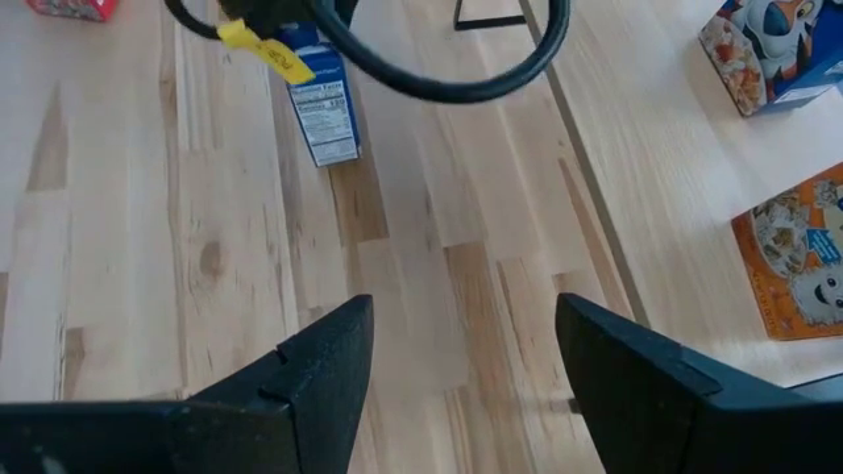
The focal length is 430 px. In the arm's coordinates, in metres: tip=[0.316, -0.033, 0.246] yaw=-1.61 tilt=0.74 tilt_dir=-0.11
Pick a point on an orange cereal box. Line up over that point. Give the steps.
Orange cereal box: at (788, 232)
Spot straight below the gripper: (420, 377)
Error right in the picture: about 0.176 m
Error up in the picture: about 0.059 m
Picture right, in the arm's axes = (cos(yaw), sin(yaw)) = (cos(-1.61), sin(-1.61)) = (-0.039, -0.999)
Picture up, in the arm's axes = (-sin(yaw), cos(yaw)) = (0.999, -0.039)
Move = error right * picture right + error up * picture up = 0.176 * (-0.039, -0.999) + 0.059 * (0.999, -0.039) = (0.052, -0.178) m
New position = tip + move = (0.316, -0.033) + (0.052, -0.178) = (0.368, -0.211) m
Length of the move = sqrt(0.052^2 + (-0.178)^2) = 0.185 m
Lined up before the move (within 0.02 m)? 0.185 >= 0.02, so no
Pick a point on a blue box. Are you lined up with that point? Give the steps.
Blue box: at (771, 40)
Spot straight below the gripper: (420, 377)
Error right in the picture: about 0.194 m
Error up in the picture: about 0.178 m
Picture right, in the arm's axes = (cos(yaw), sin(yaw)) = (cos(-1.61), sin(-1.61)) = (-0.039, -0.999)
Picture up, in the arm's axes = (-sin(yaw), cos(yaw)) = (0.999, -0.039)
Move = error right * picture right + error up * picture up = 0.194 * (-0.039, -0.999) + 0.178 * (0.999, -0.039) = (0.170, -0.201) m
New position = tip + move = (0.316, -0.033) + (0.170, -0.201) = (0.486, -0.234) m
Length of the move = sqrt(0.170^2 + (-0.201)^2) = 0.263 m
Lined up (within 0.02 m)? 0.263 >= 0.02, so no
